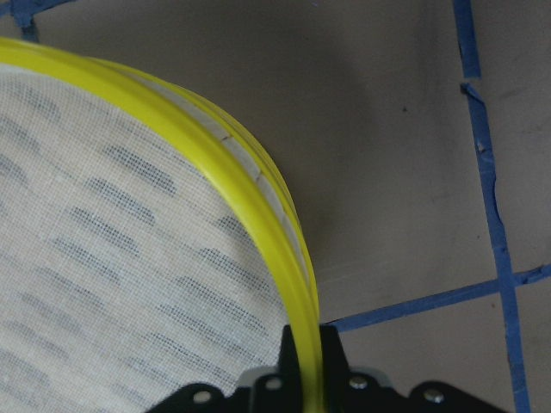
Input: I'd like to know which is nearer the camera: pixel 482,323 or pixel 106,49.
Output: pixel 106,49
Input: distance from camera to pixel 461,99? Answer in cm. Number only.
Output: 23.6
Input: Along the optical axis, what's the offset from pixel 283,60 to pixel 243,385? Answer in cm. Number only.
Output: -11.2
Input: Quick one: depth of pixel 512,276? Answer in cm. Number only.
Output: 26.0
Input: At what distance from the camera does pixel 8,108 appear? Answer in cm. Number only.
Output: 14.0
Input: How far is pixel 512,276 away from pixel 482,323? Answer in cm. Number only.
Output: 3.7
